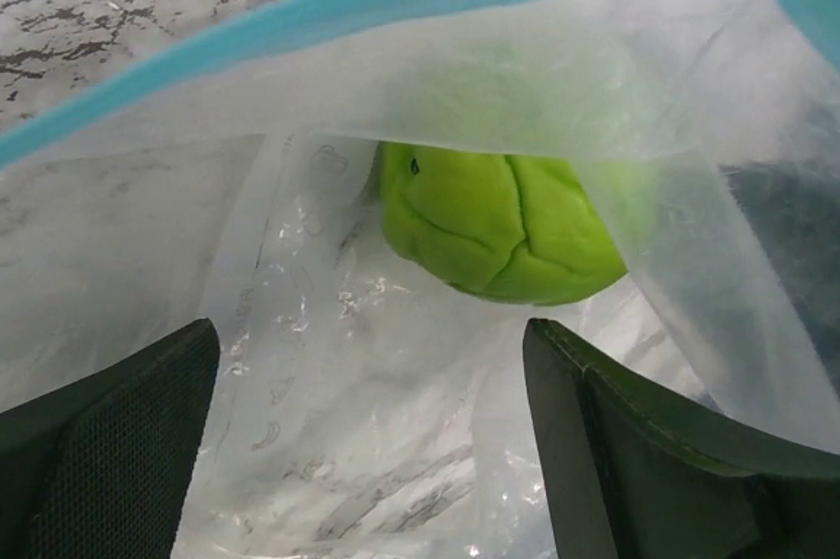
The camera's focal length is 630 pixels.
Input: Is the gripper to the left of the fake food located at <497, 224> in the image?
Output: yes
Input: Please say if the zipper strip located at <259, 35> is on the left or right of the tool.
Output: left
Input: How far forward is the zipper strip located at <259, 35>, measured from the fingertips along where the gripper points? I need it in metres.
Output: 0.051 metres
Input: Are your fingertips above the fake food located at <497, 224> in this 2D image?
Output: no
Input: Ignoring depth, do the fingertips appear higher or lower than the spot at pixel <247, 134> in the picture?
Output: lower
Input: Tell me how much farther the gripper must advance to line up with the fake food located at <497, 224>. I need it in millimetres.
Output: 19 millimetres
